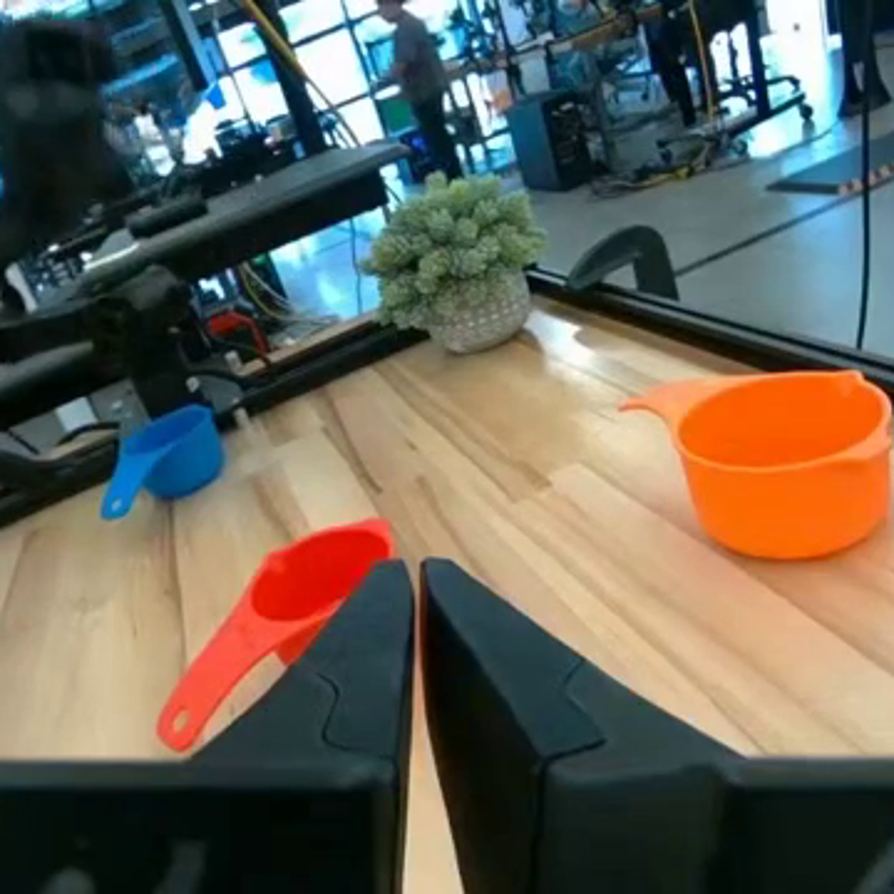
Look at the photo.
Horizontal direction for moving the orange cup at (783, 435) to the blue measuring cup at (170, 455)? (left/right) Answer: left
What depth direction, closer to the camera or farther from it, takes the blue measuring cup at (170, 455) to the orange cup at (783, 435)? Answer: closer
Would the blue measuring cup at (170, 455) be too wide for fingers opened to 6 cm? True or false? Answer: true
